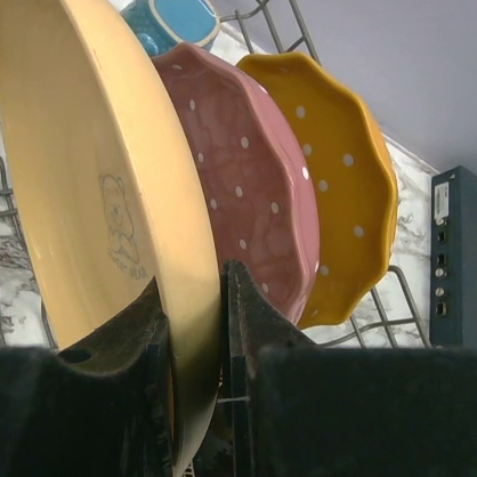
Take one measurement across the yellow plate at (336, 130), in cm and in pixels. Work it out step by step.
True span ~ 15.5 cm
Opposite edges: (301, 54), (358, 300)
Apparent span = sqrt((358 - 301)**2 + (300 - 54)**2) = 253 px
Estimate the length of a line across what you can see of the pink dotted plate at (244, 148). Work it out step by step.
True span ~ 14.5 cm
Opposite edges: (210, 54), (297, 320)
Apparent span = sqrt((297 - 210)**2 + (320 - 54)**2) = 280 px
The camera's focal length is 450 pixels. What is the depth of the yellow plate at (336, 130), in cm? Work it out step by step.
Depth = focal length * true span / apparent span = 450 * 15.5 / 253 = 27.6 cm
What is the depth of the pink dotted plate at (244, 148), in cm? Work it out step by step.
Depth = focal length * true span / apparent span = 450 * 14.5 / 280 = 23.3 cm
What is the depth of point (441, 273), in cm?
52.8
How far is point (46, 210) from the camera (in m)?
0.238
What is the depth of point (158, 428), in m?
0.069
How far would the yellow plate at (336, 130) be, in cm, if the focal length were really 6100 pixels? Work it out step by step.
Depth = focal length * true span / apparent span = 6100 * 15.5 / 253 = 373.7 cm
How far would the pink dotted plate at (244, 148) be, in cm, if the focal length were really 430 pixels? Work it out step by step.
Depth = focal length * true span / apparent span = 430 * 14.5 / 280 = 22.3 cm
